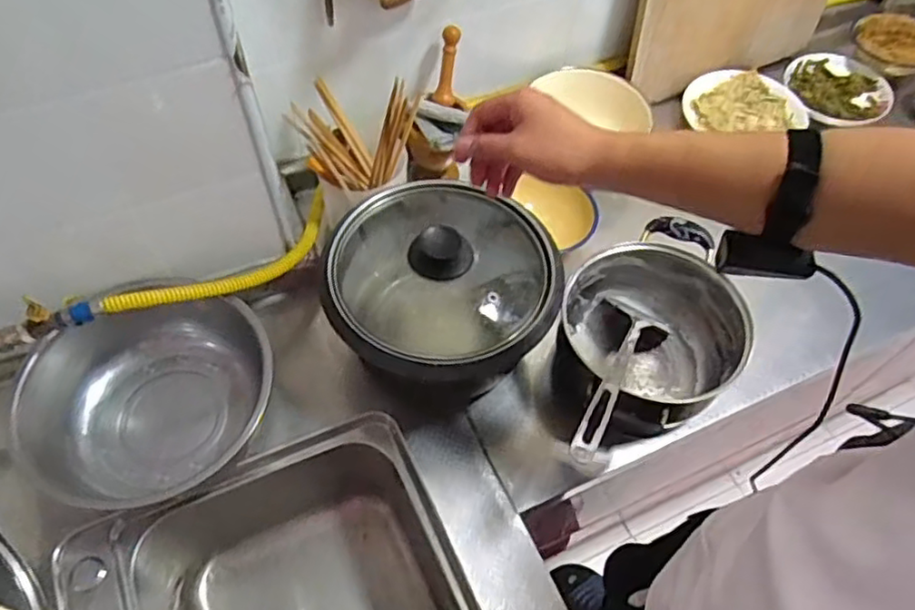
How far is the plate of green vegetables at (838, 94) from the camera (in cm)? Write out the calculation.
Endpoints: (783, 85), (891, 86)
Actual span ≈ 18.0 cm
Span in the image = sqrt((891 - 783)^2 + (86 - 85)^2) = 108 px
Focal length ≈ 660 px
Depth = focal length * actual span / span in the image = 660 * 18.0 / 108 = 110.0 cm
